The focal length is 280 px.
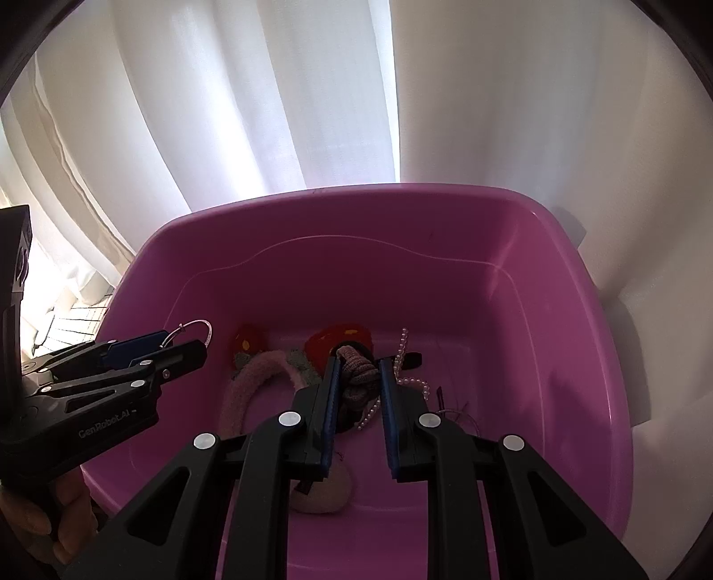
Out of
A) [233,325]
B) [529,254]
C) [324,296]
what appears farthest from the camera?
[233,325]

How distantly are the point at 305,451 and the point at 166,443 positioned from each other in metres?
0.244

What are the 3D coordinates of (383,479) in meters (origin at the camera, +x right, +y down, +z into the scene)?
(0.027, 0.174, 0.230)

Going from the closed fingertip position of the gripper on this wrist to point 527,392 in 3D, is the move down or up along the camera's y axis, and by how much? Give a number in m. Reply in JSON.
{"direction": "down", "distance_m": 0.029}

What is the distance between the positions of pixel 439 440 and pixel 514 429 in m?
0.158

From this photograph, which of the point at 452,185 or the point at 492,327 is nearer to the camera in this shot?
the point at 452,185

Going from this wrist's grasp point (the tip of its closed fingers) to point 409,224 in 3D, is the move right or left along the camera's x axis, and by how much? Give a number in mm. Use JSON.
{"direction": "right", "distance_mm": 38}

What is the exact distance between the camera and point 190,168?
0.210 meters

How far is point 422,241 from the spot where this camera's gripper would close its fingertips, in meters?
0.124

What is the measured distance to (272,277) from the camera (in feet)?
0.840

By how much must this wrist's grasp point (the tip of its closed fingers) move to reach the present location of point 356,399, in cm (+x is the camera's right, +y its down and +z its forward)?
(-0.1, 0.5, -1.8)

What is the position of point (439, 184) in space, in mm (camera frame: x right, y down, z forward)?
(58, -84, 175)

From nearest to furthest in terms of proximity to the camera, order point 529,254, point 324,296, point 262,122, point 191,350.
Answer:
point 191,350, point 529,254, point 262,122, point 324,296

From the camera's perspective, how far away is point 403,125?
0.522 feet

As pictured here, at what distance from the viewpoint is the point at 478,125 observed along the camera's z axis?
13.4 cm

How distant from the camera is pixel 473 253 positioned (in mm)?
205

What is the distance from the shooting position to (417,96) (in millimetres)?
134

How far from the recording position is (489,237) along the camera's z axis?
0.623 feet

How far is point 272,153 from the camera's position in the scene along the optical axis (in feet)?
0.728

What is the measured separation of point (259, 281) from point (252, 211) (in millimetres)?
83

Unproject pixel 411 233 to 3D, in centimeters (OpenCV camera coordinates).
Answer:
(4.1, -5.3, 20.2)

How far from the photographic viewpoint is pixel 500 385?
0.213m

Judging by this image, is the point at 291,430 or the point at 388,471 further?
the point at 388,471

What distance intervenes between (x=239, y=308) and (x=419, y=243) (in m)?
0.213

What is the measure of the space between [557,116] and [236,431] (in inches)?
16.06

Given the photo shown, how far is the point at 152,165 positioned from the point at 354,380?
1.095 feet
